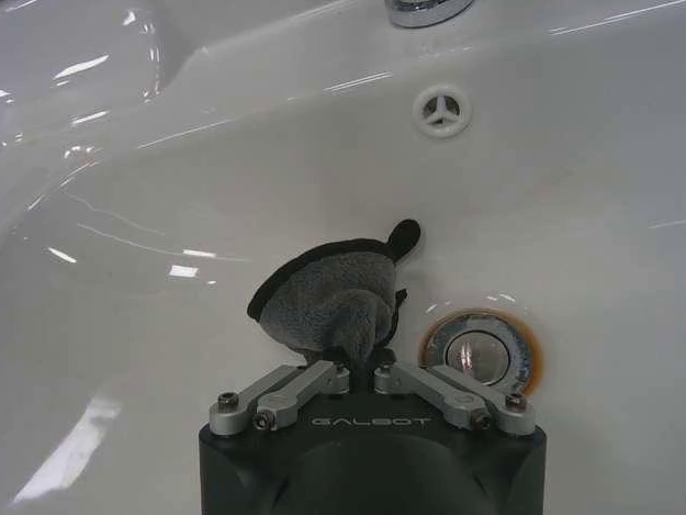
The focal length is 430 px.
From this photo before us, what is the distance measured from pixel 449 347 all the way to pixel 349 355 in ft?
0.306

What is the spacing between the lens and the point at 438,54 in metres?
0.212

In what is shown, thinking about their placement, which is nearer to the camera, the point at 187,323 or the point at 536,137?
the point at 536,137

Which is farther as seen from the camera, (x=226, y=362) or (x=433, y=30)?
(x=226, y=362)

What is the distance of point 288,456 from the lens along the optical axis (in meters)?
0.106

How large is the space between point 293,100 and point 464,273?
14.2cm

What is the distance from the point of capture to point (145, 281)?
29.0cm

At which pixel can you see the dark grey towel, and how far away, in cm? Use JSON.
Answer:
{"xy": [329, 298], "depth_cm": 19.7}

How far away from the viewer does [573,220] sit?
0.772 ft

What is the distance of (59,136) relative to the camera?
0.306 meters

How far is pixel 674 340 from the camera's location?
21.1 cm

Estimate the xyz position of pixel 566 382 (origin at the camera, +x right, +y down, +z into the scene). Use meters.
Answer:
(0.116, 0.065, 0.223)

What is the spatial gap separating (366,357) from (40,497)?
0.243 metres

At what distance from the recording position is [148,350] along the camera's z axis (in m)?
0.286

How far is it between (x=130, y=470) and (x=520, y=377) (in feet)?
0.794

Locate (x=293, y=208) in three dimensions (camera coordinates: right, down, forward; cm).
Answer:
(-3.1, -3.1, 27.3)

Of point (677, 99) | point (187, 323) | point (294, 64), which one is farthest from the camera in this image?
point (187, 323)

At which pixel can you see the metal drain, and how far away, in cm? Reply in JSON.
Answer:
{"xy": [481, 355], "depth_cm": 24.5}

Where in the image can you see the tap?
[429, 3]

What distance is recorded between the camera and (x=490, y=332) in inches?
9.78
